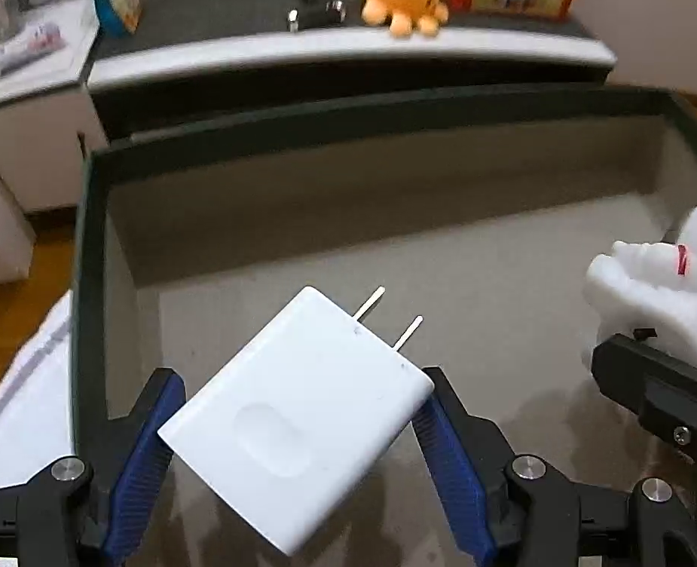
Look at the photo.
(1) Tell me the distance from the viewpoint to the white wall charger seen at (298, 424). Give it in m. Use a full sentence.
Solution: The distance from the camera to the white wall charger seen at (298, 424) is 0.094 metres.
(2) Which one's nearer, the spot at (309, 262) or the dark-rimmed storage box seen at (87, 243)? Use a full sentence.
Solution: Of the spot at (309, 262) and the dark-rimmed storage box seen at (87, 243), the lower depth value goes to the dark-rimmed storage box seen at (87, 243).
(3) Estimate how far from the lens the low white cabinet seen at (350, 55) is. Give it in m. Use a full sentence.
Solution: Along the camera's viewing axis, the low white cabinet seen at (350, 55) is 0.792 metres out.
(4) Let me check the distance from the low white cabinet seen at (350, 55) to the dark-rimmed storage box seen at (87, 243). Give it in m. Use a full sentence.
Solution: The Euclidean distance from the low white cabinet seen at (350, 55) to the dark-rimmed storage box seen at (87, 243) measures 0.786 metres.
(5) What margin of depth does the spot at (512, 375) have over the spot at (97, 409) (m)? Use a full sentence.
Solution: The spot at (512, 375) sits deeper in the scene than the spot at (97, 409), by 0.055 metres.
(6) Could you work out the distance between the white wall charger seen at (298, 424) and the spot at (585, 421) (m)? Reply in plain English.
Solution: Straight-line distance, the white wall charger seen at (298, 424) to the spot at (585, 421): 0.125 metres.
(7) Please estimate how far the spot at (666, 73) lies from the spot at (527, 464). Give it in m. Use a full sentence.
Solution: distance from the spot at (666, 73) to the spot at (527, 464) is roughly 2.019 metres
